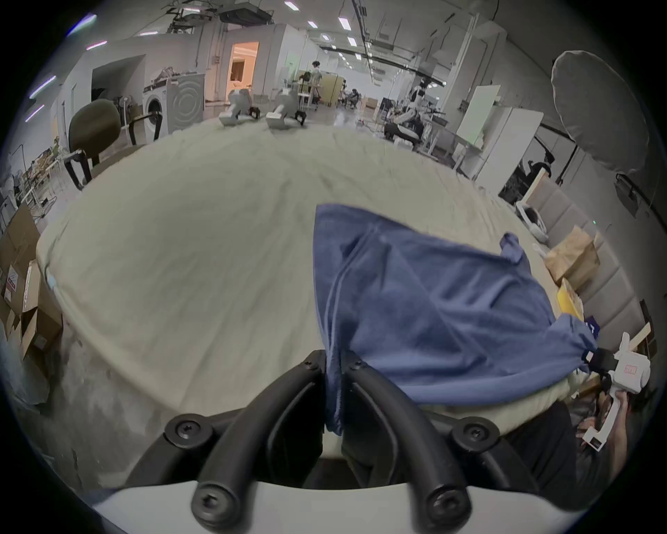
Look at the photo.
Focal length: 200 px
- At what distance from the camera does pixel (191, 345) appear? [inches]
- 5.4 in
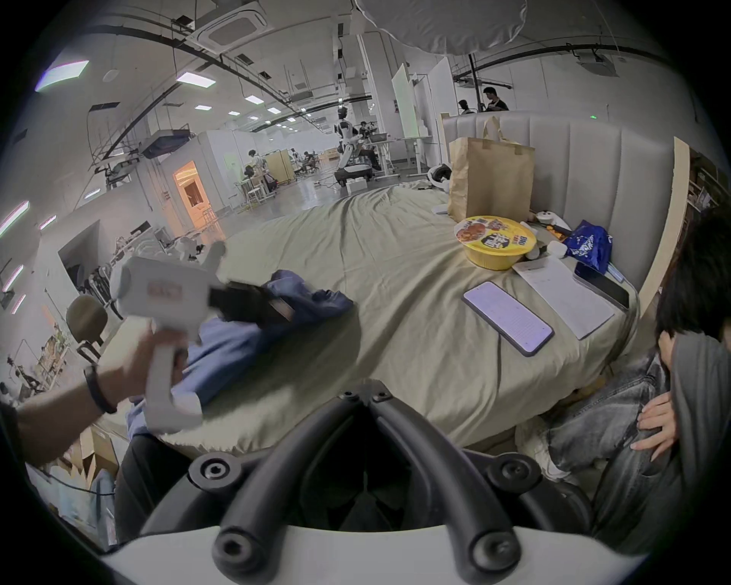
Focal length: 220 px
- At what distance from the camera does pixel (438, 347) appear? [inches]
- 11.6 in
